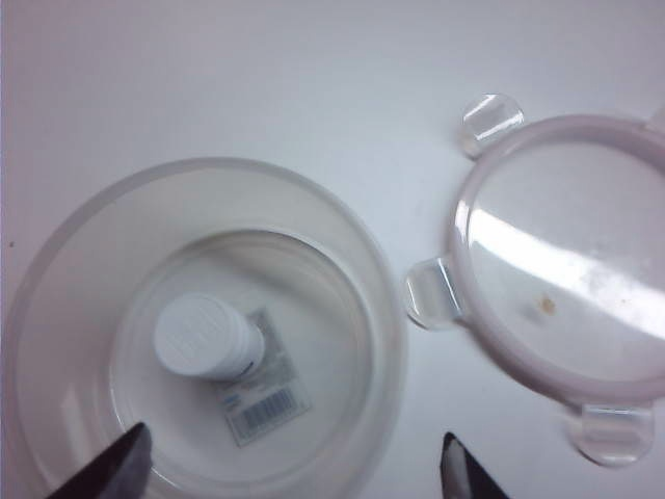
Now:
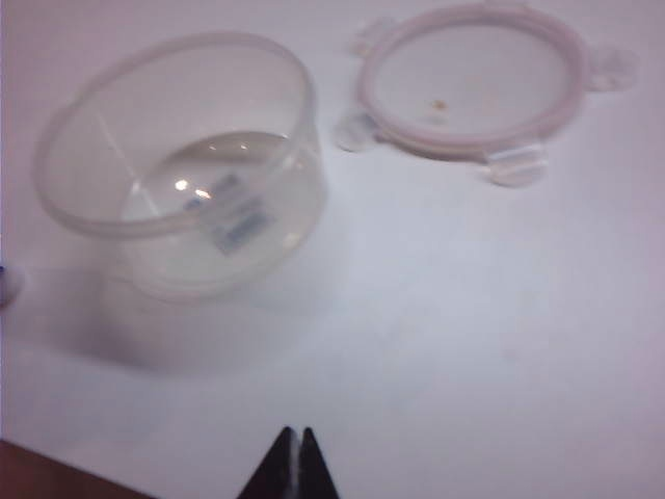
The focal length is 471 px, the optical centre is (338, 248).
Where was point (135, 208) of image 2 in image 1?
[134, 316]
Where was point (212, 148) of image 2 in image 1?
[243, 246]
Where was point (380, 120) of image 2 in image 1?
[465, 288]
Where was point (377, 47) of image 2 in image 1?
[487, 149]
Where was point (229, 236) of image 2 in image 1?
[245, 415]
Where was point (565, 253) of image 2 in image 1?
out of view
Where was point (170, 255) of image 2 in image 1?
[170, 417]
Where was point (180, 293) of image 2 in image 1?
[176, 486]
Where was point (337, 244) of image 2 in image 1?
[374, 478]
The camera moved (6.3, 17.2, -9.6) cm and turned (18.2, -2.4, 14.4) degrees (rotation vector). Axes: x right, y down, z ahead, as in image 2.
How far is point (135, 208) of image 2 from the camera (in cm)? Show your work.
Same point in image 1: (134, 316)
Lens distortion: small
With the camera's turn undone = (134, 316) rotated by (-18.2, 2.4, -14.4) degrees = (179, 532)
Shift in y = 532 − 208 = 324 px
Pixels from centre = 532 − 248 = 284 px
Depth = (focal length × move down − pixels from centre × move ahead) / shift = (471 × 17.2 − 284 × (-9.6)) / 324 = (8101.2 − (-2726.4)) / 324 = 10827.6 / 324 = 33.4 cm
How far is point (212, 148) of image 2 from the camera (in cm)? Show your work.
Same point in image 1: (243, 246)
Lens distortion: small
With the camera's turn undone = (243, 246) rotated by (-18.2, 2.4, -14.4) degrees = (280, 422)
Shift in y = 422 − 148 = 274 px
Pixels from centre = 422 − 248 = 174 px
Depth = (focal length × move down − pixels from centre × move ahead) / shift = (471 × 17.2 − 174 × (-9.6)) / 274 = (8101.2 − (-1670.4)) / 274 = 9771.6 / 274 = 35.7 cm
